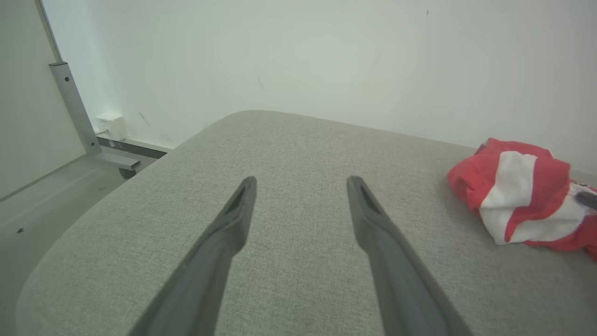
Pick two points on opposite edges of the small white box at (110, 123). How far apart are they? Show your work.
Physical size ≈ 10.3 cm
Opposite edges: (107, 112), (115, 140)
Size in pixels = √((115 - 107)² + (140 - 112)²) = 29 px
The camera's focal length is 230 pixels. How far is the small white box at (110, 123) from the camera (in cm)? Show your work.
Depth = focal length · physical size / size in pixels = 230 · 10.3 / 29 = 81.7 cm
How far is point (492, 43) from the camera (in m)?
0.503
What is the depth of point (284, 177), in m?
0.305
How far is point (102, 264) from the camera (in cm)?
20.1
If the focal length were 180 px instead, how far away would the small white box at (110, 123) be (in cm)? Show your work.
Depth = focal length · physical size / size in pixels = 180 · 10.3 / 29 = 63.9 cm
